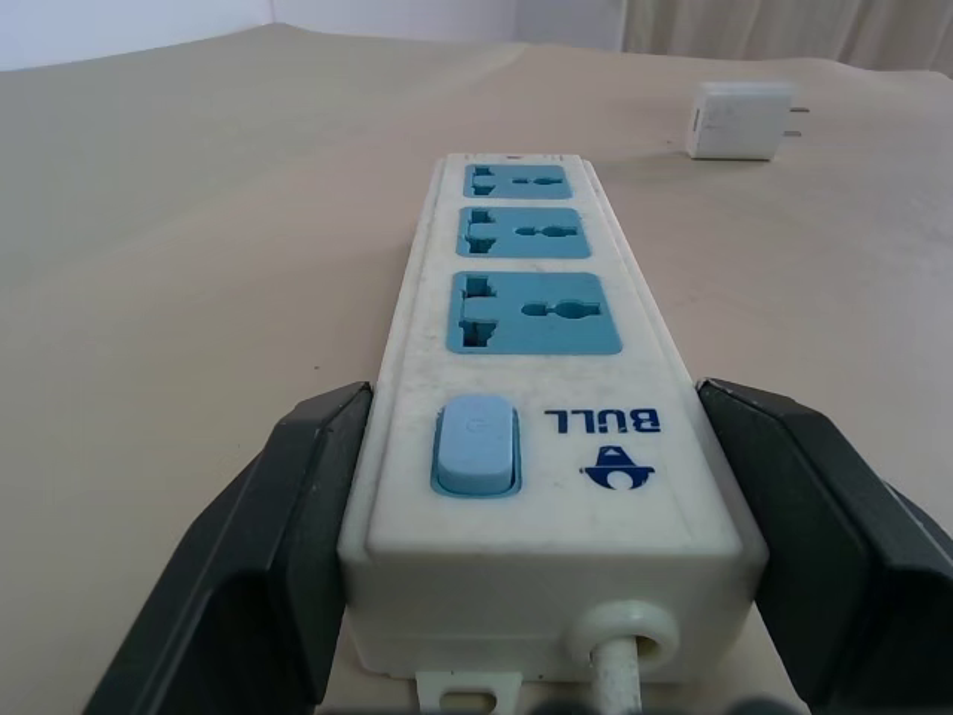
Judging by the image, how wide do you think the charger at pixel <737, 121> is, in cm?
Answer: 4.8 cm
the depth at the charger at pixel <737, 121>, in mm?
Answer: 301 mm
